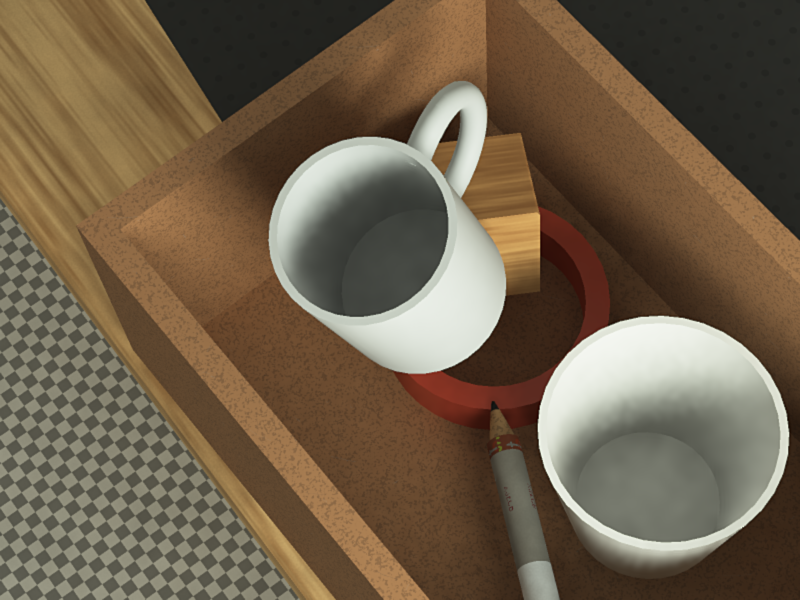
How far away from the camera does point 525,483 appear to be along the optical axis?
29.57 inches

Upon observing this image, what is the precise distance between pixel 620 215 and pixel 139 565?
85.7cm

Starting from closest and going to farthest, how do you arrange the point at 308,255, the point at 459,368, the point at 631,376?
the point at 308,255, the point at 631,376, the point at 459,368

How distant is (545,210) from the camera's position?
2.662ft

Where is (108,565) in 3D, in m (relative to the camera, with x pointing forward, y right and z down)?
(1.560, -0.237, 0.216)

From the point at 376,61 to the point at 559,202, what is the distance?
130mm

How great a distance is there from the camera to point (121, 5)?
0.896m

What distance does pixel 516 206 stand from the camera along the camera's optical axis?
75.0 centimetres

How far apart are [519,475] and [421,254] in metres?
0.095

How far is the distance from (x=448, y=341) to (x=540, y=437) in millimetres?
49

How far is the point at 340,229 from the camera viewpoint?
28.51 inches

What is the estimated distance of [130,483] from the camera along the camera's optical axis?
5.210 ft

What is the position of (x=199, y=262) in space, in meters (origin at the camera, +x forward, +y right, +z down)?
(0.777, -0.081, -0.015)

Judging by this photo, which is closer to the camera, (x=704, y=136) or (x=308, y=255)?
(x=308, y=255)

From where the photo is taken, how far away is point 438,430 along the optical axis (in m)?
0.799

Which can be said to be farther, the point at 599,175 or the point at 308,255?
the point at 599,175

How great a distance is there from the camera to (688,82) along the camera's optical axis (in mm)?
864
